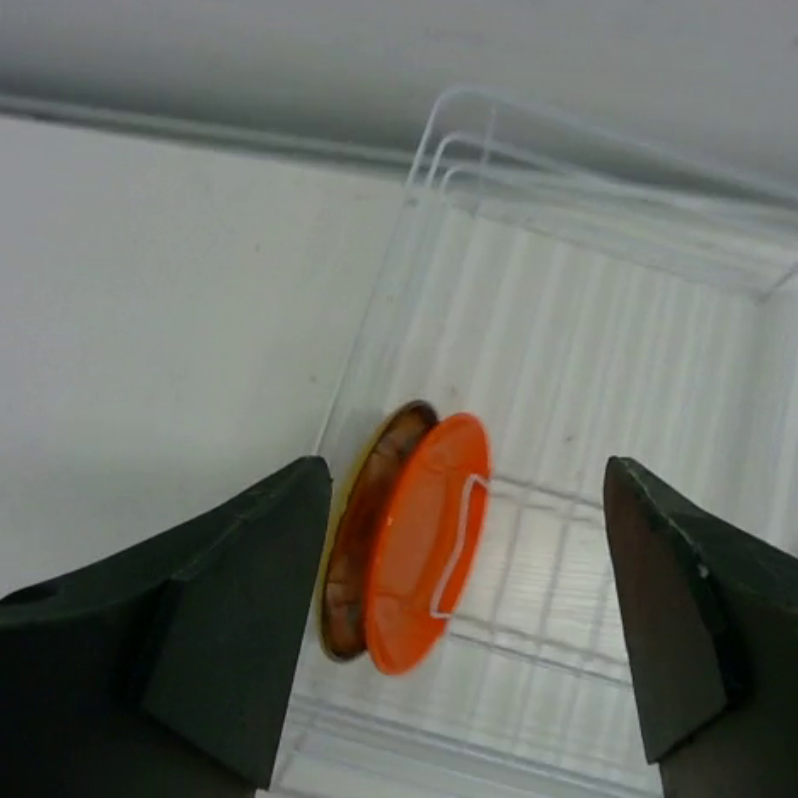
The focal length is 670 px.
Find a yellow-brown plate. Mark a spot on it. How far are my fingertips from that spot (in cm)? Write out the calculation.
Where the fingertips would meet: at (462, 471), depth: about 14.9 cm
Yellow-brown plate: at (353, 543), depth: about 30.2 cm
Ahead = object depth - fingertip depth = 30.2 - 14.9 = 15.3 cm
Right of the fingertips: about -5.5 cm
Down from the fingertips: about 4.9 cm
Distance = sqrt(ahead^2 + right^2 + down^2) = sqrt(15.3^2 + (-5.5)^2 + 4.9^2) = 17.0 cm
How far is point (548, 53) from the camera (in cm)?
41.1
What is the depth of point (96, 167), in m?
0.48
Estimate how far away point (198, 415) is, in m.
0.45
